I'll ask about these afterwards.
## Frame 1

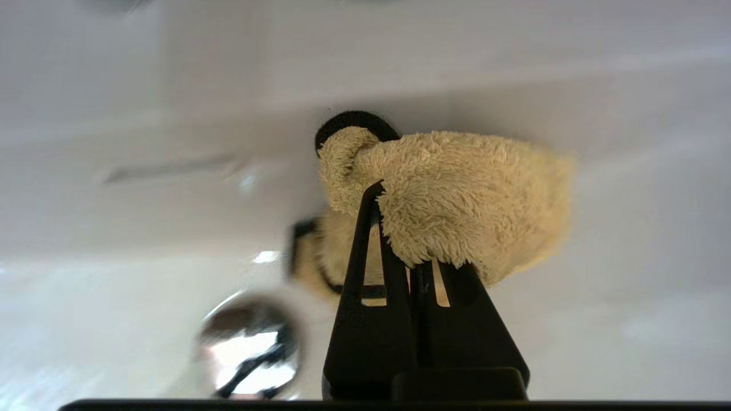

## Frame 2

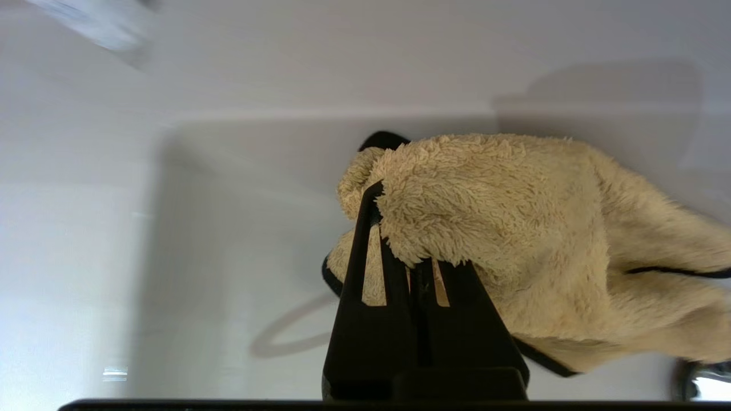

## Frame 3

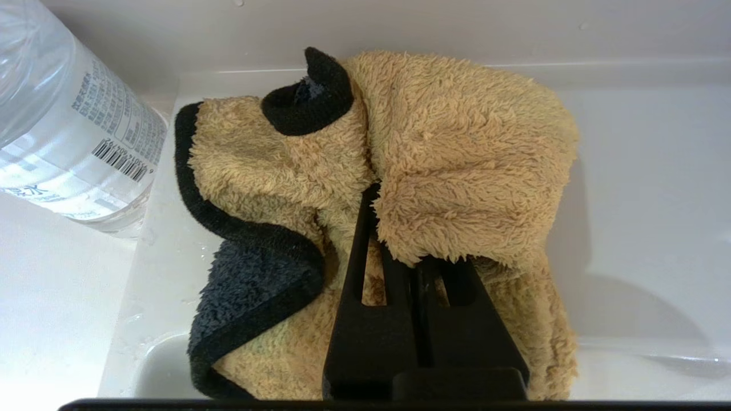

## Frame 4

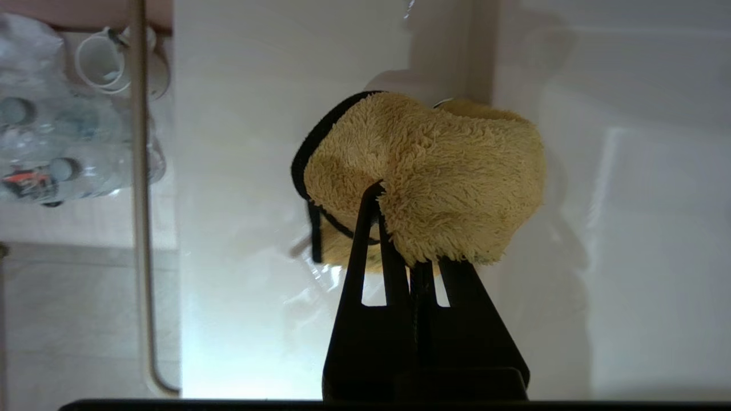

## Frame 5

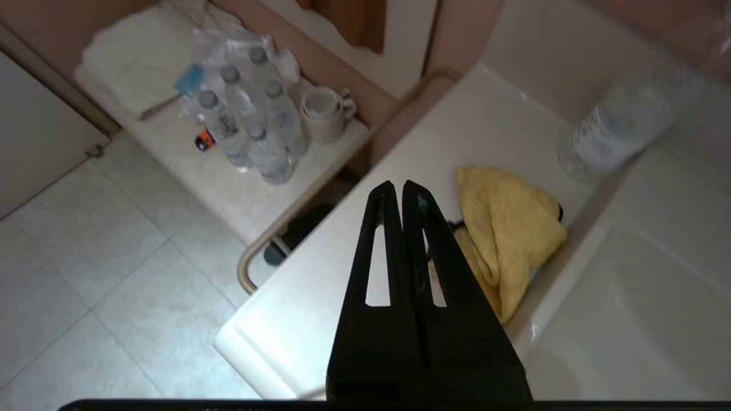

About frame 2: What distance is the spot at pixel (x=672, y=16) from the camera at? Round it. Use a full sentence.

The z-distance from the camera to the spot at pixel (x=672, y=16) is 6 inches.

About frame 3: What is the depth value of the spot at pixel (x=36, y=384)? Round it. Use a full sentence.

The estimated depth of the spot at pixel (x=36, y=384) from the camera is 8 inches.

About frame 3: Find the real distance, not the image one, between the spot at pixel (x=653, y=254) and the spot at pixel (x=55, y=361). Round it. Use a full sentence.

The distance separating the spot at pixel (x=653, y=254) and the spot at pixel (x=55, y=361) is roughly 12 inches.

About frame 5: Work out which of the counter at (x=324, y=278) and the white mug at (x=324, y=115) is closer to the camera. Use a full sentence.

Between the counter at (x=324, y=278) and the white mug at (x=324, y=115), the one that comes first in depth is the counter.

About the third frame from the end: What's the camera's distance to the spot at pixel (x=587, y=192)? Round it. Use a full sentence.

From the lens, the spot at pixel (x=587, y=192) is about 7 inches away.

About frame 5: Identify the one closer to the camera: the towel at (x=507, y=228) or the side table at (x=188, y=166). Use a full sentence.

Out of the towel at (x=507, y=228) and the side table at (x=188, y=166), closest to the camera is the towel.

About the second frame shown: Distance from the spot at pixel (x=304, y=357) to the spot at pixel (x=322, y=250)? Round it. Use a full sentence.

The distance of the spot at pixel (x=322, y=250) from the spot at pixel (x=304, y=357) is about 3 inches.

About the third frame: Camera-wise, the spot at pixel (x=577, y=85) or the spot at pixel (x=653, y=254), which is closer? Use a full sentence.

Checking the spot at pixel (x=577, y=85) against the spot at pixel (x=653, y=254), the one with less depth is the spot at pixel (x=653, y=254).

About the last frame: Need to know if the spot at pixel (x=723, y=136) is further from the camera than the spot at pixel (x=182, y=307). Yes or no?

No

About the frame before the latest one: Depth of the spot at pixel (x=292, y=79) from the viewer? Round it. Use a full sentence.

Along the camera's viewing axis, the spot at pixel (x=292, y=79) is 11 inches out.

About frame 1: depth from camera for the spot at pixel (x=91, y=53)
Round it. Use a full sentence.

Relative to the camera, the spot at pixel (x=91, y=53) sits at a depth of 8 inches.

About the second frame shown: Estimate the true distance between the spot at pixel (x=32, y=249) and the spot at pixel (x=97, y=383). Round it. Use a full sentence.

distance from the spot at pixel (x=32, y=249) to the spot at pixel (x=97, y=383) is roughly 5 inches

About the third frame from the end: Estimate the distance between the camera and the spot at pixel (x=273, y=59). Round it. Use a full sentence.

The spot at pixel (x=273, y=59) lies at roughly 7 inches from the camera.

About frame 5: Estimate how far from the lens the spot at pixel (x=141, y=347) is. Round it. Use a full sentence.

The range from the camera to the spot at pixel (x=141, y=347) is 46 inches.

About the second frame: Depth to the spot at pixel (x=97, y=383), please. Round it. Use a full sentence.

The picture puts the spot at pixel (x=97, y=383) at a depth of 9 inches.

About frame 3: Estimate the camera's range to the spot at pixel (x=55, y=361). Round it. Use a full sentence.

The scene depth at the spot at pixel (x=55, y=361) is 8 inches.

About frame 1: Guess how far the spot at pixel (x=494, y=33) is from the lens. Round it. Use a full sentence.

The spot at pixel (x=494, y=33) sits 6 inches from the camera.

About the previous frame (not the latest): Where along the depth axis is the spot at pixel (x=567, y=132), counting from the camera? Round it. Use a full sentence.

The distance from the camera to the spot at pixel (x=567, y=132) is 12 inches.

